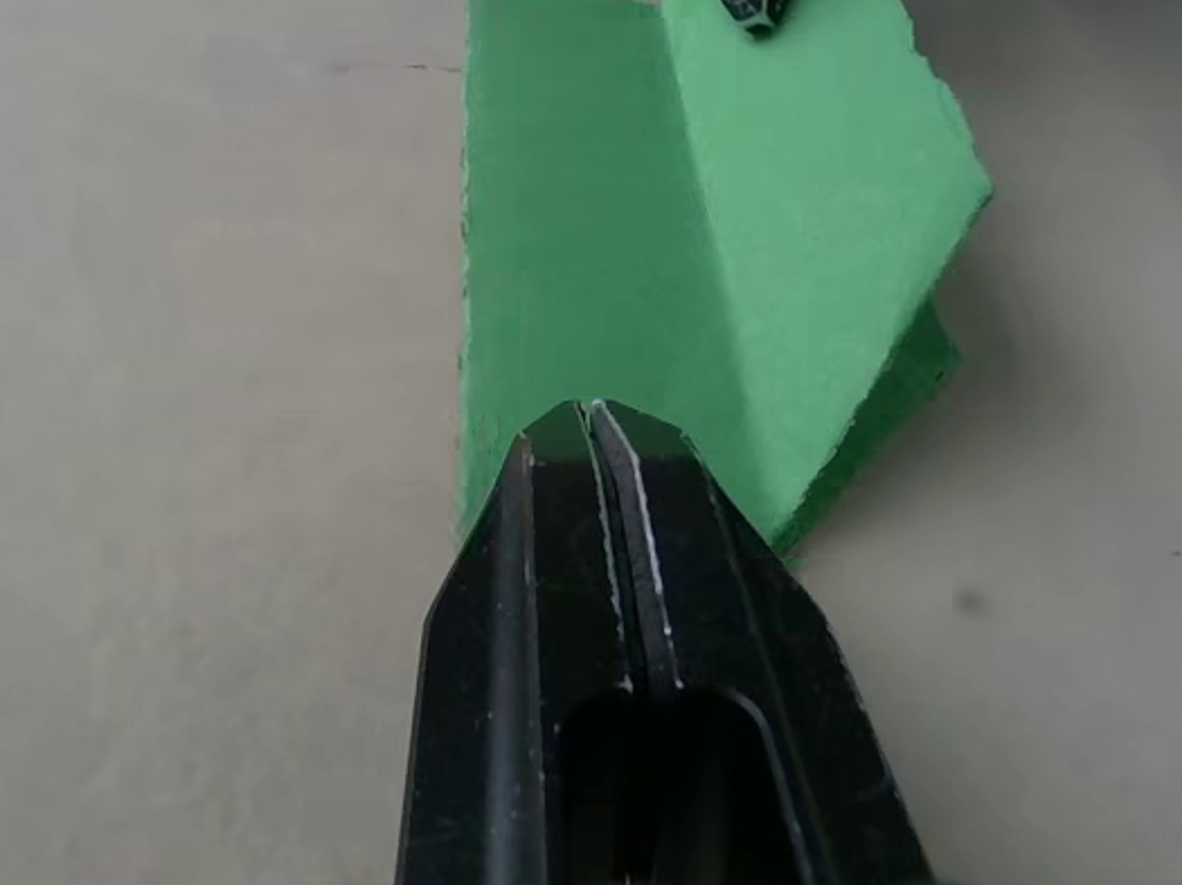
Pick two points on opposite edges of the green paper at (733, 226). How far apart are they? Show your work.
Physical size ≈ 6.8 cm
Endpoints: (464, 223), (964, 230)
Size in the image = √((964 − 464)² + (230 − 223)²) = 500 px
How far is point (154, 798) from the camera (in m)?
0.09
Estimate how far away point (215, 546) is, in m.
0.10
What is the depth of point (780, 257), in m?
0.12
